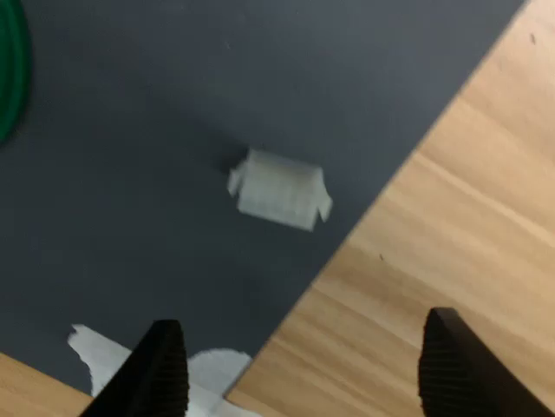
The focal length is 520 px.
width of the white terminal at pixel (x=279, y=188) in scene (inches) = 1.3
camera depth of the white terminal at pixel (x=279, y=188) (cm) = 16.3
